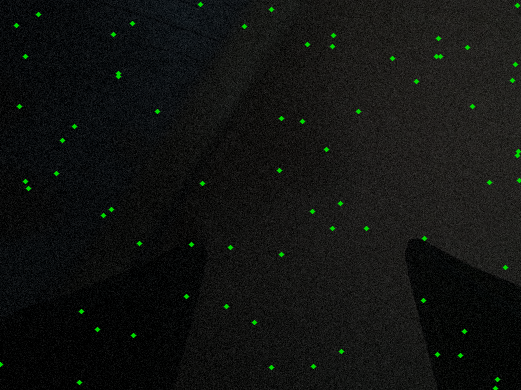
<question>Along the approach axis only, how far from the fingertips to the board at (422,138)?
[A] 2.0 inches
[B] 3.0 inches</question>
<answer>B</answer>
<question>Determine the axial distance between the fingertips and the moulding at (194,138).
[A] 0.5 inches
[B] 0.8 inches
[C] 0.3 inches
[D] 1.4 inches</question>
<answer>D</answer>
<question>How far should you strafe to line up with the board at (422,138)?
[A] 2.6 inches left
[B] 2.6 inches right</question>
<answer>B</answer>
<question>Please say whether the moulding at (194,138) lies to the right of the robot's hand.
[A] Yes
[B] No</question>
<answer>B</answer>
